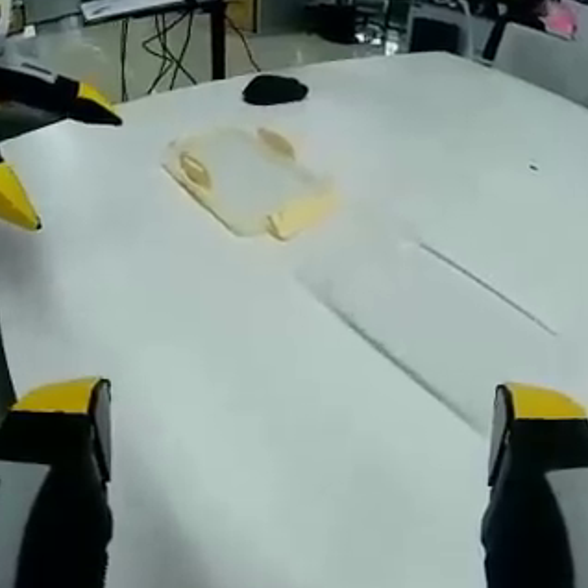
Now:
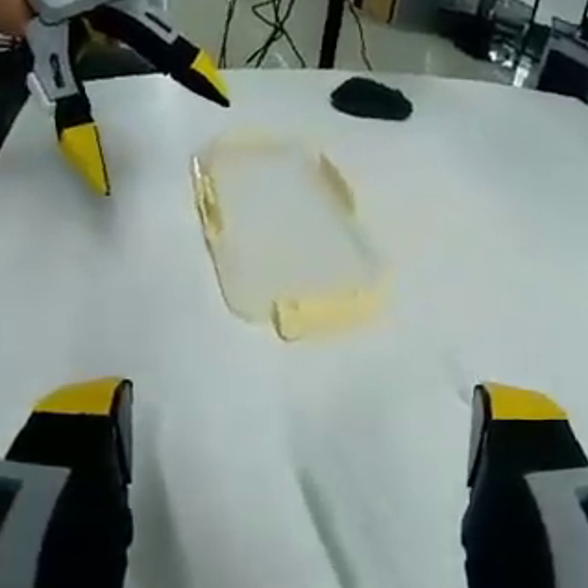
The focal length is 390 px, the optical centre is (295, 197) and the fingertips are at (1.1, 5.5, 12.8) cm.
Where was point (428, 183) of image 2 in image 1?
[341, 134]
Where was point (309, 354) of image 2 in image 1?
[301, 243]
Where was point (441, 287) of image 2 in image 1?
[375, 188]
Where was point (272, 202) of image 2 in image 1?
[235, 167]
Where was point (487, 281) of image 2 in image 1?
[407, 180]
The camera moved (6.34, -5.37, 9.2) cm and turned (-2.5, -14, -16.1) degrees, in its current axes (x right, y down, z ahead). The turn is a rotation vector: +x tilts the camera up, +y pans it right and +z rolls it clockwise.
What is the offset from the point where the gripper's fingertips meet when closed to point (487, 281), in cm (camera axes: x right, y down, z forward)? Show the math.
In image 1: (407, 180)
Lens distortion: too large to triangulate
Depth ≈ 26.7 cm
Right of the camera ≈ 14.6 cm
Down from the camera ≈ 6.5 cm
From the fingertips = (right, down, depth) − fingertips = (14.6, 6.5, 26.7) − (1.1, 5.5, 12.8) = (13.5, 1.0, 13.9) cm
If I closed now, would that point be between the fingertips? no
